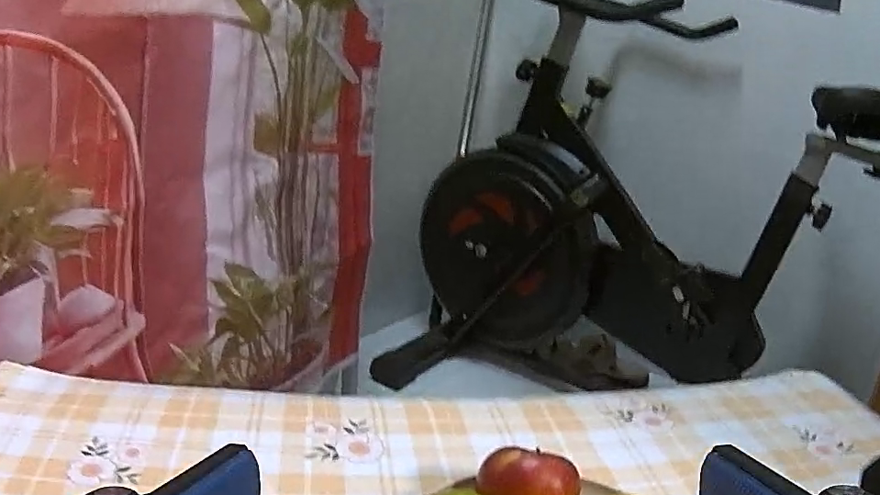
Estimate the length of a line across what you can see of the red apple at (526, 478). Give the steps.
True size ≈ 6.8 cm
Opposite edges: (476, 478), (581, 480)
Apparent size = √((581 − 476)² + (480 − 478)²) = 105 px
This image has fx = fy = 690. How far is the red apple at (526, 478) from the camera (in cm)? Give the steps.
Distance from the camera = focal length × true size / apparent size = 690 × 6.8 / 105 = 44.7 cm
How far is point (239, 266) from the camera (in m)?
0.914
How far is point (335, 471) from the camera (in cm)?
49.8
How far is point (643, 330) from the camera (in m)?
1.428
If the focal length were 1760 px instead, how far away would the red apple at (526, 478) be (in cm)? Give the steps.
Distance from the camera = focal length × true size / apparent size = 1760 × 6.8 / 105 = 114.0 cm
